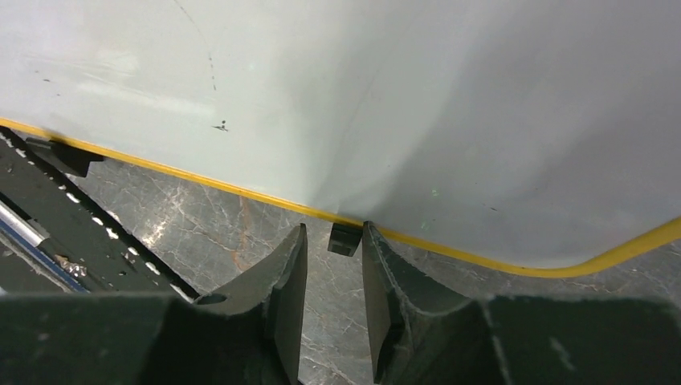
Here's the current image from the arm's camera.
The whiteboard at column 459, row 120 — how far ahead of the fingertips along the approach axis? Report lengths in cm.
approx. 0.7 centimeters
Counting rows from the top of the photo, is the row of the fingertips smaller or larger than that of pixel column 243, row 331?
smaller
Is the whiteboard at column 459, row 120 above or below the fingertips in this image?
above
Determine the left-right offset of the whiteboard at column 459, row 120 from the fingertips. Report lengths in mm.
right by 40 millimeters
